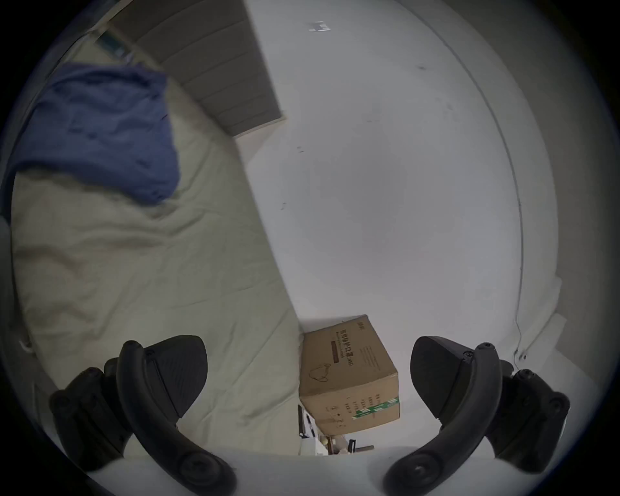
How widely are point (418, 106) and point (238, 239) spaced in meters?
1.636

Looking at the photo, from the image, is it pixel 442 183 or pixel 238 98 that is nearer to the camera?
pixel 238 98

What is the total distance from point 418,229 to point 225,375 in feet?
4.445

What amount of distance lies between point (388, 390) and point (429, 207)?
3.985 feet

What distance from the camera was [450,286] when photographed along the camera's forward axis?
123.3 cm

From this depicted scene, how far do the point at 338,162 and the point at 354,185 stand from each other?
7.11 inches

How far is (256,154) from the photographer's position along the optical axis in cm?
108.5

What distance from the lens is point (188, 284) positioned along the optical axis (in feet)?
1.059

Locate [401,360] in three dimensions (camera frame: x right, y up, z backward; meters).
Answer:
(0.832, -1.019, -1.342)

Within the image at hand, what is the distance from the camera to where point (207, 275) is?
15.80 inches

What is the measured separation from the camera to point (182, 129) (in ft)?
1.241

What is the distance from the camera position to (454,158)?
3.540 feet

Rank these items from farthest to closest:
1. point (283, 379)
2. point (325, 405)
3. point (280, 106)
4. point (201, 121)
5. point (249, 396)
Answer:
point (280, 106)
point (325, 405)
point (283, 379)
point (201, 121)
point (249, 396)

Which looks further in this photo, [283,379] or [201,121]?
[283,379]

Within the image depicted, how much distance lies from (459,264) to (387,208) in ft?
2.758

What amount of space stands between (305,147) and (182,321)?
1.160 meters

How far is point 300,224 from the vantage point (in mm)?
1167

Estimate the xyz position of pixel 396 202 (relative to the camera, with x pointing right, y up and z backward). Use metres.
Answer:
(0.591, 0.315, -1.144)

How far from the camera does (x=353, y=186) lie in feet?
3.707

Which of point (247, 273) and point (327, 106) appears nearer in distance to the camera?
point (247, 273)

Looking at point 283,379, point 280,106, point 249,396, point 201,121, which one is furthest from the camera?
point 280,106

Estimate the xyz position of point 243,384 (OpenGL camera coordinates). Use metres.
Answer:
(-0.172, -0.352, -0.372)

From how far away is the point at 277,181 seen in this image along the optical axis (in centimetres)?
112.2
